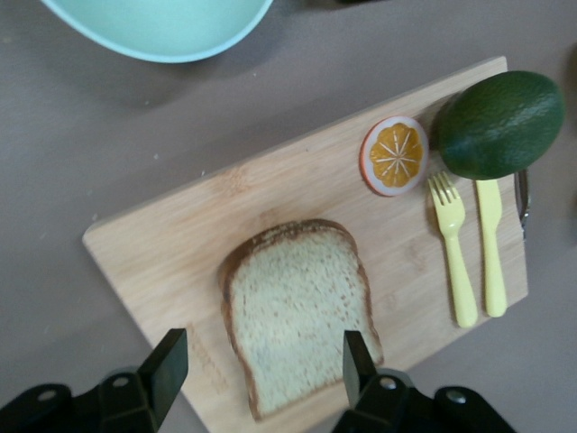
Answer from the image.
grip width for the slice: 109 mm
the yellow fork or the avocado farther away: the yellow fork
